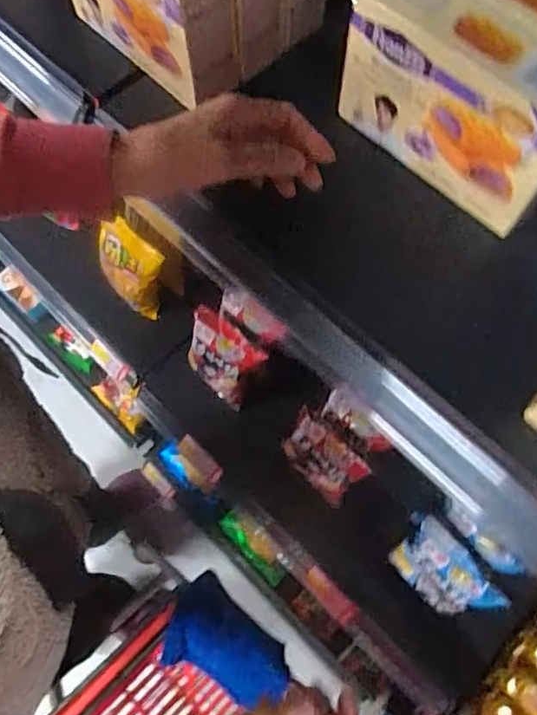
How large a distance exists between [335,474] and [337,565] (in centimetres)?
32.0

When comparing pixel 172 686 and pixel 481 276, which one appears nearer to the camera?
pixel 481 276

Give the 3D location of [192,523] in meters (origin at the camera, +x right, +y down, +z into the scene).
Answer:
(-0.159, 0.340, 1.234)

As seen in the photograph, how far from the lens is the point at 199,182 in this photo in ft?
1.33

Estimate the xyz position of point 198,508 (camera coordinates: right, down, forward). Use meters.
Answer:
(-0.148, 0.310, 1.240)

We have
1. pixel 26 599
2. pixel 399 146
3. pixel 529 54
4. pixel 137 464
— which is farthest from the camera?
pixel 137 464

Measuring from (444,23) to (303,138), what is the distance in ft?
0.38

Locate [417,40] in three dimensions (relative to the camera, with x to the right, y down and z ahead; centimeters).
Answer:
(9.6, -20.5, 37.7)

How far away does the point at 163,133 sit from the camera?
0.39 meters

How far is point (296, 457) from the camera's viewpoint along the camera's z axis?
90.6cm

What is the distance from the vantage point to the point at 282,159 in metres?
0.42

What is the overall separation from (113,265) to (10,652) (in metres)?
0.67

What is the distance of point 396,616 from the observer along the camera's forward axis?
1.04 metres

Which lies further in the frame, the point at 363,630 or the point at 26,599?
the point at 363,630

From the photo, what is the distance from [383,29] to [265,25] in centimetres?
12.7

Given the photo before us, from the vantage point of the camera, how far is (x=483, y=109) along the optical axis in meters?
0.38

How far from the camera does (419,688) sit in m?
0.86

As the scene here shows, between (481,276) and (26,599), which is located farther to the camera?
(481,276)

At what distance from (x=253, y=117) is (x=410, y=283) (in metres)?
0.28

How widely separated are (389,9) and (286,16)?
0.448ft

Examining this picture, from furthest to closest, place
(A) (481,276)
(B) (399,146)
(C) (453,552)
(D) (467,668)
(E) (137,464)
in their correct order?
(E) (137,464), (D) (467,668), (C) (453,552), (A) (481,276), (B) (399,146)

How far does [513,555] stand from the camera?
2.594 ft

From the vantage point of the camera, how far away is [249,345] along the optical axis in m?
0.87
